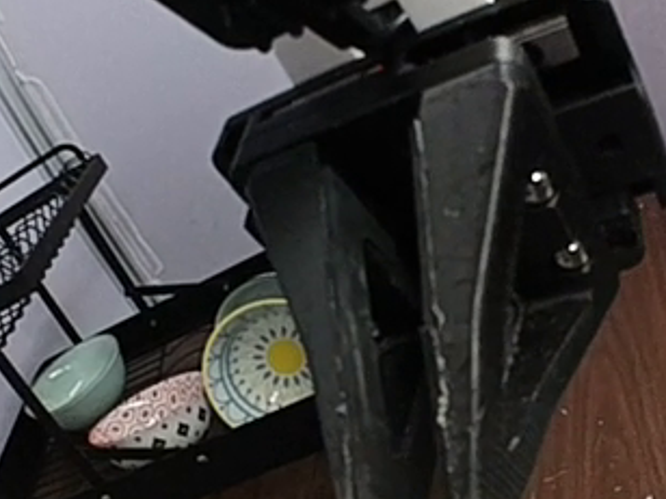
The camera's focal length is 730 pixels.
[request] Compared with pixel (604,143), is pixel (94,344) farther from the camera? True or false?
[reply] true
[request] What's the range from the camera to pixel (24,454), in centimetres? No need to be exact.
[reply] about 69 cm
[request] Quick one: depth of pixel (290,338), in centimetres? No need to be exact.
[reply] about 60 cm
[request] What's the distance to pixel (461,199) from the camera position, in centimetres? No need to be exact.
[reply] about 12 cm
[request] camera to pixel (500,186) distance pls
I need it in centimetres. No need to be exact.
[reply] about 12 cm
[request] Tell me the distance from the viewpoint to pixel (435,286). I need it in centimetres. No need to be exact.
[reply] about 12 cm
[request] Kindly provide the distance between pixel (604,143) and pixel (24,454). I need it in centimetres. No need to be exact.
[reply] about 69 cm
